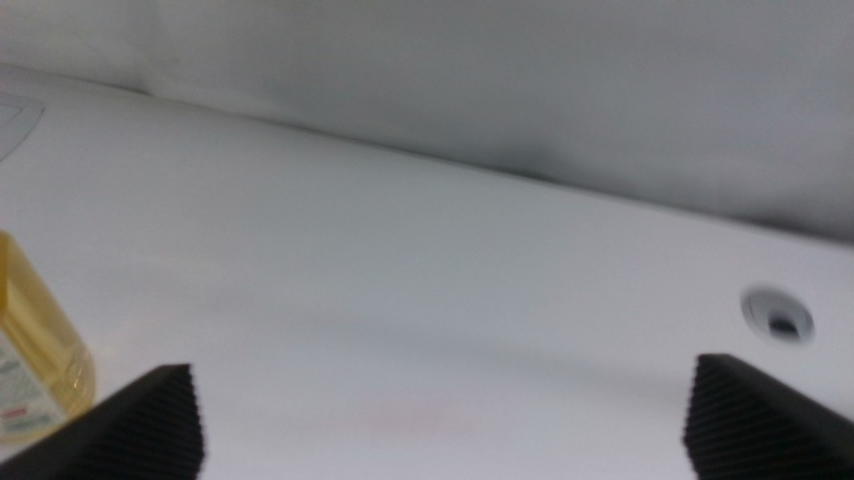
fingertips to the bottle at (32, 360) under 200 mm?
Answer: Nope
